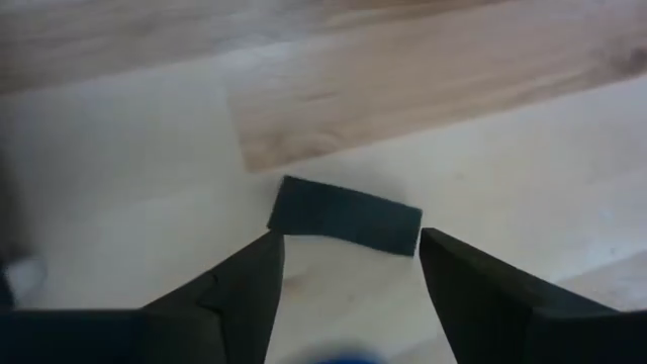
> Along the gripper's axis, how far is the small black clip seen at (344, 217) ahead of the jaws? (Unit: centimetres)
1.8 centimetres
